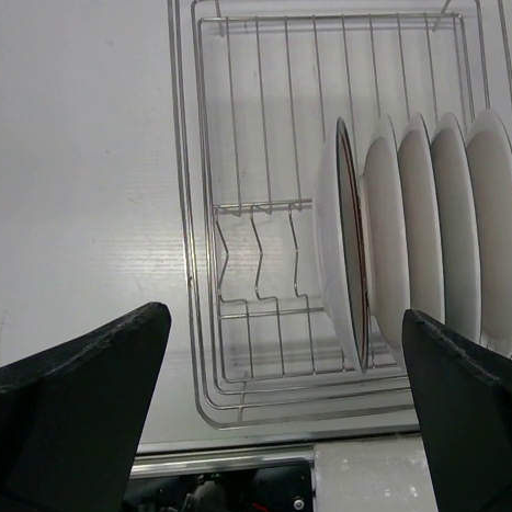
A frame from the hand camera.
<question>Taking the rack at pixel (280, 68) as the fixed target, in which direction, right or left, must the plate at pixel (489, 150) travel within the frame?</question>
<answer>left</answer>
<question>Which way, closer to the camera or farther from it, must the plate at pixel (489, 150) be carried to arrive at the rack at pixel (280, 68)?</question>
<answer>farther</answer>
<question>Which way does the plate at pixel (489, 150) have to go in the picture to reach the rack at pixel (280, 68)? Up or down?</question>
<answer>up</answer>
